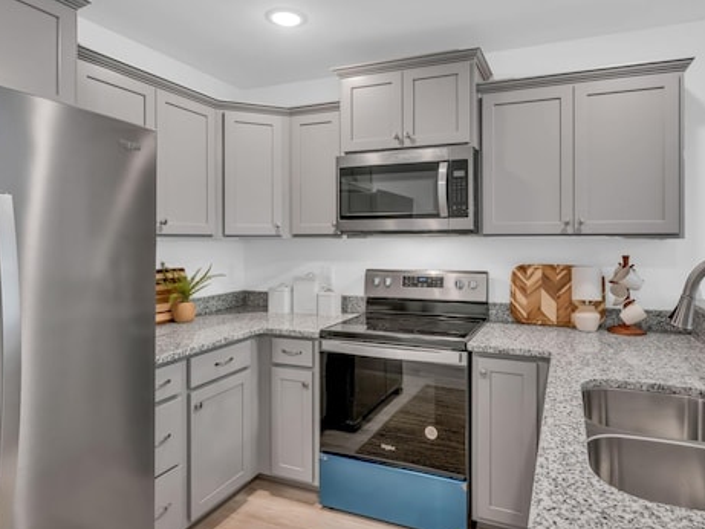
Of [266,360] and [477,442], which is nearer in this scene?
[477,442]

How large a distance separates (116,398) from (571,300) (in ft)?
7.07

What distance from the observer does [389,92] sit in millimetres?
2481

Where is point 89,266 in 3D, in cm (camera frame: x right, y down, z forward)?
(-84, 0, 154)

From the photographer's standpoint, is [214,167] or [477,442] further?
[214,167]

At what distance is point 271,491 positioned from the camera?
2685 mm

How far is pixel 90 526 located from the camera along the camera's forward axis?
1.61 m

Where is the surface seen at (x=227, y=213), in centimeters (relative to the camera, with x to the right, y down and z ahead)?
(-75, -31, 284)

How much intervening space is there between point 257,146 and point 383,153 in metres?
0.86

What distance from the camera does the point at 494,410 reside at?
2.16m

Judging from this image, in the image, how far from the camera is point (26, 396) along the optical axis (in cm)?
138

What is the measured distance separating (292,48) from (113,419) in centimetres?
208

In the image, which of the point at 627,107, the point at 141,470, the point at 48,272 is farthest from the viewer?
the point at 627,107

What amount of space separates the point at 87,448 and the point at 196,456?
775 mm

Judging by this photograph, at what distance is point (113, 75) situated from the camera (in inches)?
85.8

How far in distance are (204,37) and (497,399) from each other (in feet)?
7.89

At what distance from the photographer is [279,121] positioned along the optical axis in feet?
9.53

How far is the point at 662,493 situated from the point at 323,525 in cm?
167

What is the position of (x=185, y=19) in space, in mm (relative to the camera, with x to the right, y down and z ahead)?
(-830, -1229, 2321)

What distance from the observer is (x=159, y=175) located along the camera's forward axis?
7.92ft

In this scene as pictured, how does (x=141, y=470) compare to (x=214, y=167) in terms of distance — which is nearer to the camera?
(x=141, y=470)

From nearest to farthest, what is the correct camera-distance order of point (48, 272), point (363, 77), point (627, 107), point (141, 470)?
point (48, 272) < point (141, 470) < point (627, 107) < point (363, 77)

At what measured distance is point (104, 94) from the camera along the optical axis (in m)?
2.14
